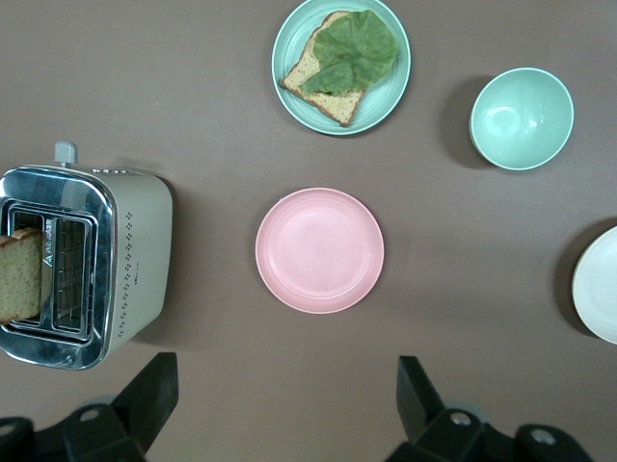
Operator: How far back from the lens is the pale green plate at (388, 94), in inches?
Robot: 21.6 in
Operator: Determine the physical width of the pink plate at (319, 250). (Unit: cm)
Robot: 20.0 cm
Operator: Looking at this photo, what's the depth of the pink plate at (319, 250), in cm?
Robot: 59.7 cm
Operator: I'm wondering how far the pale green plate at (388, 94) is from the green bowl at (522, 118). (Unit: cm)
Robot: 19.7 cm
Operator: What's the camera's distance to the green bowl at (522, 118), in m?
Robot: 0.537 m
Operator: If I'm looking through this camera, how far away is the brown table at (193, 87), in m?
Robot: 0.570 m
